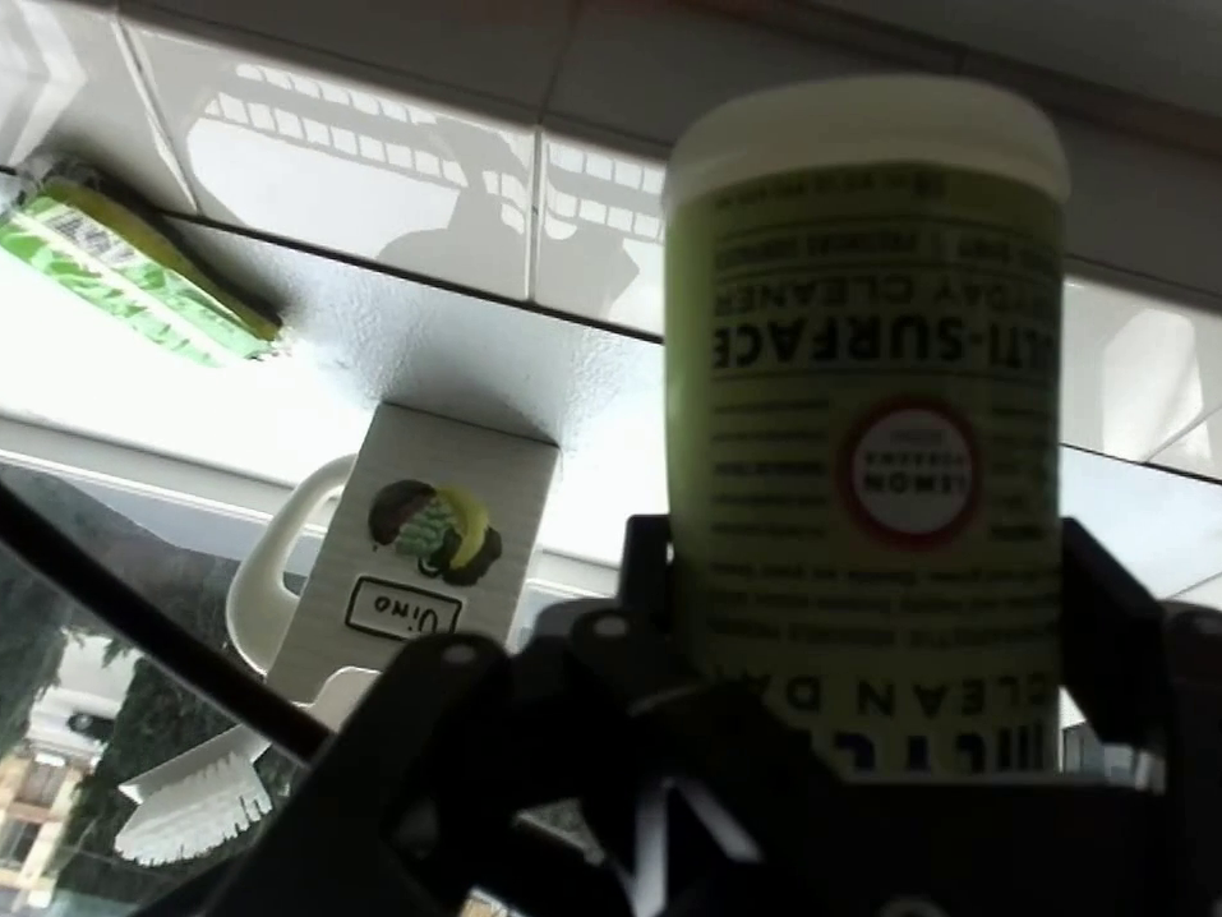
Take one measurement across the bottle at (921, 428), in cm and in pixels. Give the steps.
Real size ≈ 6.0 cm
Endpoints: (665, 429), (1061, 428)
Size in the image = √((1061 - 665)² + (429 - 428)²) = 396 px
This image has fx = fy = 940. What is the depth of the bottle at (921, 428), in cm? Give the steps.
Depth = focal length · real size / size in the image = 940 · 6.0 / 396 = 14.2 cm
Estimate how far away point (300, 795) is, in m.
0.091
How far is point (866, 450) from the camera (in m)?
0.129
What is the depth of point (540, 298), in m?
0.429
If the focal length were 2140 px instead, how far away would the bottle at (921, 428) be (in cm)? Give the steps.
Depth = focal length · real size / size in the image = 2140 · 6.0 / 396 = 32.4 cm
